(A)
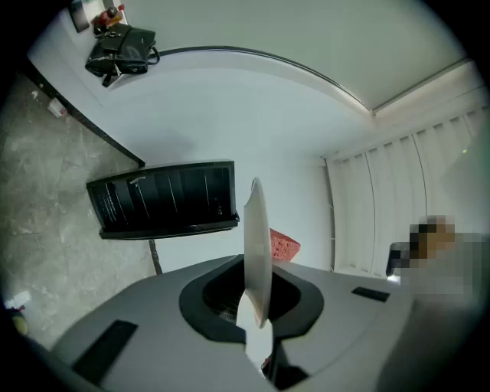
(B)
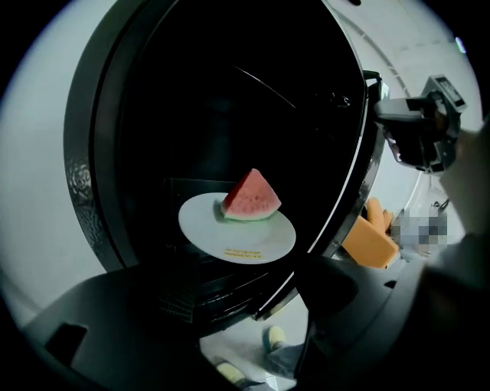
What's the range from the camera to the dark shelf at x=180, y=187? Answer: 26.8 cm.
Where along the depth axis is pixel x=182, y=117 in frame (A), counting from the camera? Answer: 64.1 cm.
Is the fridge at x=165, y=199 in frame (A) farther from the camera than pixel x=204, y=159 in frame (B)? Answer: Yes.
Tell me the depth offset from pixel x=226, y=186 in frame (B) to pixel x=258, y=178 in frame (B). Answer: -18.7 cm.
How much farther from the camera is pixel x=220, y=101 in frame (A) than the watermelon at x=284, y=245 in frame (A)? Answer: 45.8 cm.
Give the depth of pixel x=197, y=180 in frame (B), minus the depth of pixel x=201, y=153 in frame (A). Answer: -91.6 cm.
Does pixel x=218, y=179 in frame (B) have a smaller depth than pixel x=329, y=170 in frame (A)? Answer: Yes.
